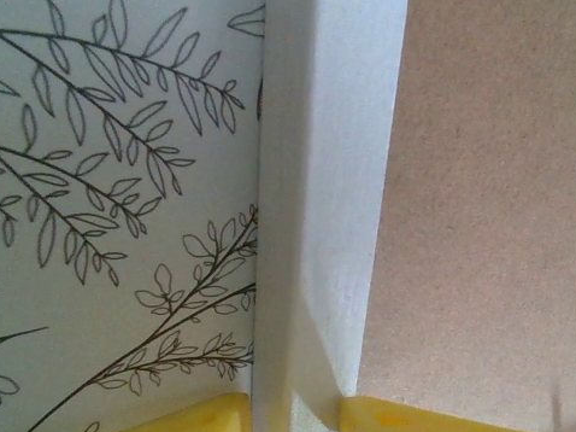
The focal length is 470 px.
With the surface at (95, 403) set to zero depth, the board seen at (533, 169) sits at 3 cm.
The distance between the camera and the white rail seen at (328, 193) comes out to 8 cm.
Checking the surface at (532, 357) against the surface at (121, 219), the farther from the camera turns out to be the surface at (532, 357).
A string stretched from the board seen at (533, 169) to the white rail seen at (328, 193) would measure 7 cm.
